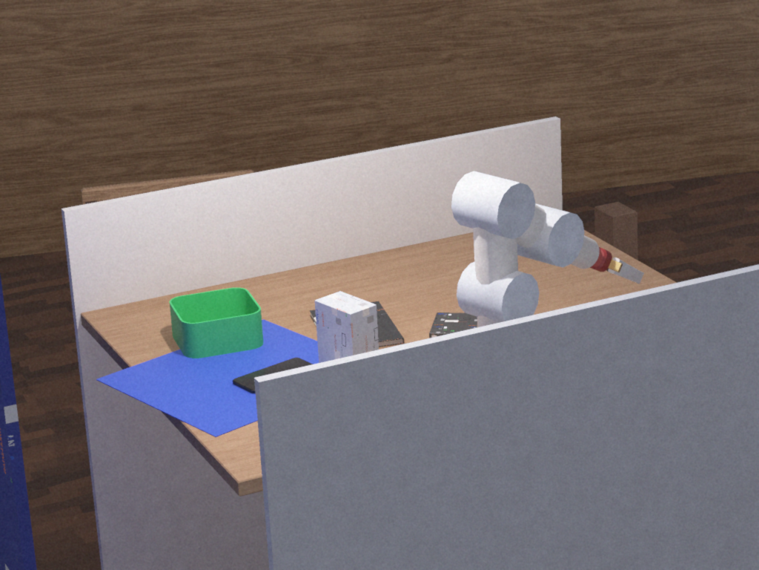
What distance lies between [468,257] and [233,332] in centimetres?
65.3

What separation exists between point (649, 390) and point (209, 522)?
129.9cm

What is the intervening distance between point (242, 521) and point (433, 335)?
0.859 meters

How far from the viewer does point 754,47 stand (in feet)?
24.732

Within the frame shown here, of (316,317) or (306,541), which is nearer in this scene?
(306,541)

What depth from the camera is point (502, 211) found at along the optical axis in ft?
11.864

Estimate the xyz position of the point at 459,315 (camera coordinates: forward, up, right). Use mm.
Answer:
(4053, -57, 151)

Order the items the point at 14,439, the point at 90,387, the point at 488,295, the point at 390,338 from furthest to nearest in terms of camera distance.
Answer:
the point at 90,387
the point at 390,338
the point at 488,295
the point at 14,439

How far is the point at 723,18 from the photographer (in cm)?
747.8

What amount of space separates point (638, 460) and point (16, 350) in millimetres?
3196

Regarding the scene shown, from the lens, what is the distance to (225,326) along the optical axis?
4.044 metres

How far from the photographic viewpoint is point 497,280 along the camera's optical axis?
3689mm

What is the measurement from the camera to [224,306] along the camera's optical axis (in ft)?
13.766

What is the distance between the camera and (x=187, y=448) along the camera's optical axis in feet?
14.783

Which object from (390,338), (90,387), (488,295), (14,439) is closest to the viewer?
(14,439)

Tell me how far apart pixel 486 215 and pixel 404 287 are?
0.741 metres

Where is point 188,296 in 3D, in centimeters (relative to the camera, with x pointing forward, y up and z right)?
(416.6, -2.2, -37.2)

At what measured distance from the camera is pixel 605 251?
12.681ft

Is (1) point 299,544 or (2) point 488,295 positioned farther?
(2) point 488,295

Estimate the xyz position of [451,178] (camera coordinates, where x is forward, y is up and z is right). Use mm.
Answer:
(4572, 227, 153)

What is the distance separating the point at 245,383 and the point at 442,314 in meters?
0.415

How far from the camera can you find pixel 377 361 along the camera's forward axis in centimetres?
339.1

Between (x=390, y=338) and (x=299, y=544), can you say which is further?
(x=390, y=338)
